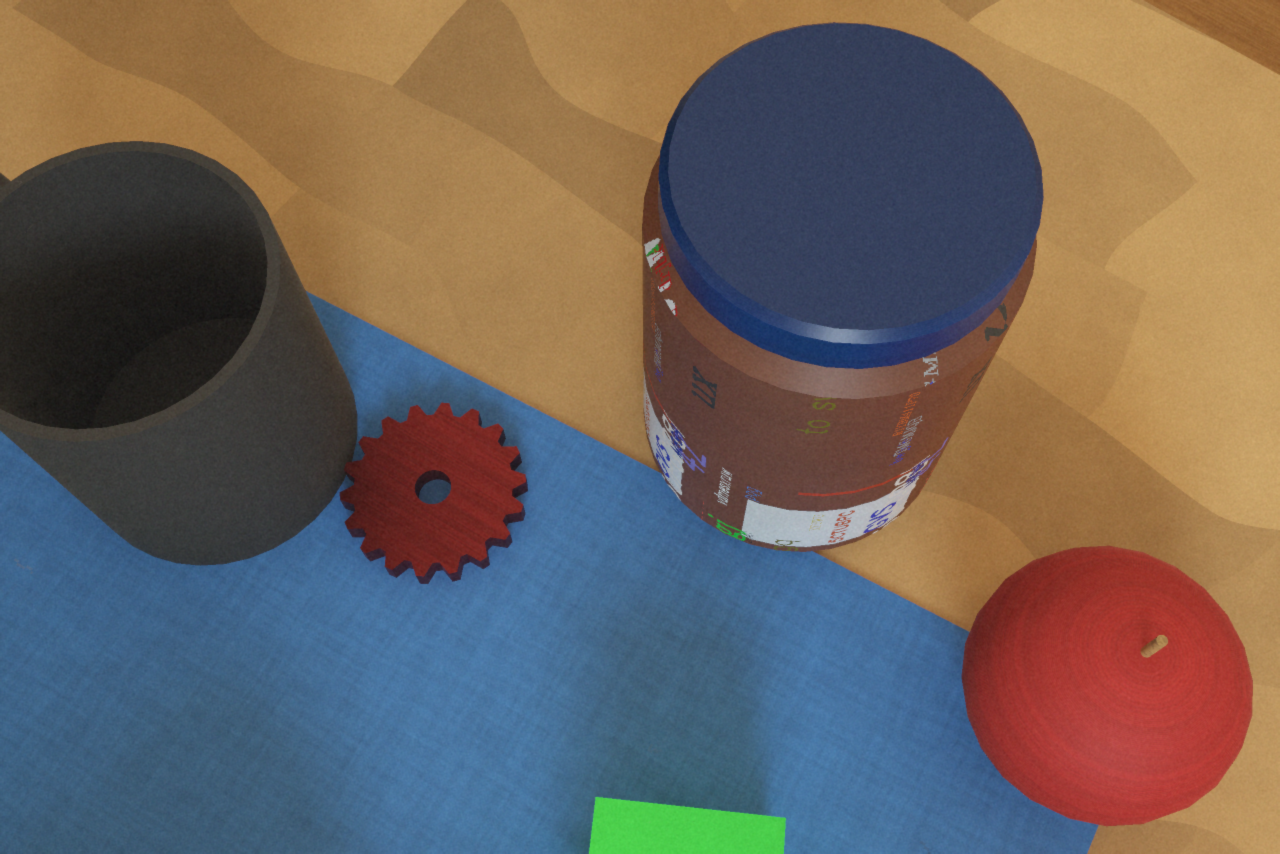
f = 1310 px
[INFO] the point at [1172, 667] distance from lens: 293 millimeters
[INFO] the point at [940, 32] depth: 446 millimeters
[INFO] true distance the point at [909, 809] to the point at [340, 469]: 182 millimeters
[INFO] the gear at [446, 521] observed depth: 366 millimeters
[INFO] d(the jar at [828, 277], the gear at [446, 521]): 151 millimeters
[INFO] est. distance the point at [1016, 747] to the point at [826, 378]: 104 millimeters
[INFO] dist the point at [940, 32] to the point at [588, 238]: 144 millimeters
